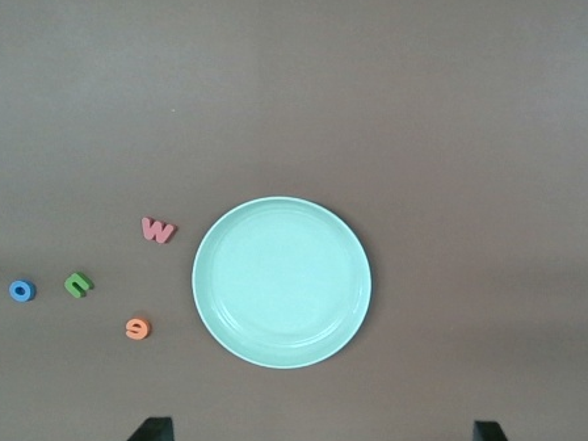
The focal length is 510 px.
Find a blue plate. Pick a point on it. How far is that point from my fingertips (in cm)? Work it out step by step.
Where the fingertips would meet: at (328, 432), depth ≈ 16.4 cm
Blue plate: at (281, 271), depth ≈ 58.4 cm
Ahead = object depth - fingertip depth = 58.4 - 16.4 = 42.0 cm
Right of the fingertips ≈ -8.1 cm
Down from the fingertips ≈ -3.3 cm
Distance = sqrt(ahead^2 + right^2 + down^2) = sqrt(42.0^2 + (-8.1)^2 + (-3.3)^2) = 42.9 cm
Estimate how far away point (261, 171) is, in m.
0.57
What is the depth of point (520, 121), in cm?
55.4
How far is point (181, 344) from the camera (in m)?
0.61
